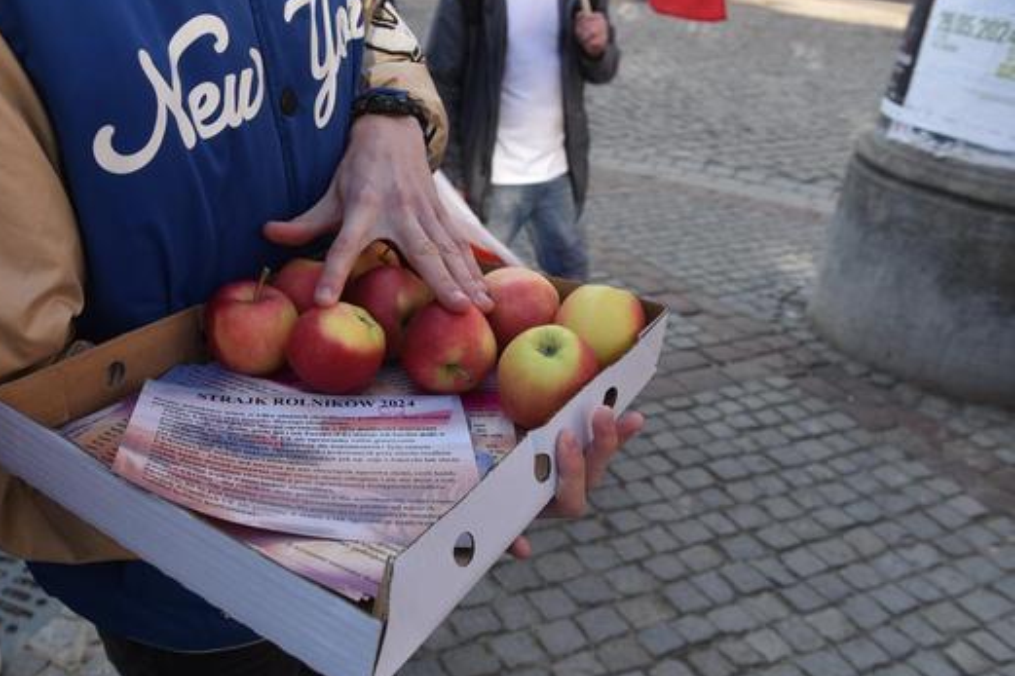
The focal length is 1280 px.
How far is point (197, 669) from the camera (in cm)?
109.8
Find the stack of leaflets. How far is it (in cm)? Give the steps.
Location: (302, 462)
Opposite edges: (61, 431), (478, 478)
Size in the image = sqrt((478 - 61)^2 + (478 - 431)^2) = 420 px
True size ≈ 28.0 cm
Depth = focal length * true size / size in the image = 1280 * 28.0 / 420 = 85.3 cm
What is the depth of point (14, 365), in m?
0.85
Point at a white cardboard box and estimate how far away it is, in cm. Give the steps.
Location: (246, 567)
Opposite edges: (0, 462), (521, 532)
Size in the image = sqrt((521 - 0)^2 + (532 - 462)^2) = 526 px
True size ≈ 33.1 cm
Depth = focal length * true size / size in the image = 1280 * 33.1 / 526 = 80.5 cm
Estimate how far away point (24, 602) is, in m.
2.03
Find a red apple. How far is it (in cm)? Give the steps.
Location: (542, 373)
Opposite edges: (507, 413), (575, 336)
Size in the image = sqrt((575 - 507)^2 + (413 - 336)^2) = 103 px
True size ≈ 7.7 cm
Depth = focal length * true size / size in the image = 1280 * 7.7 / 103 = 95.7 cm
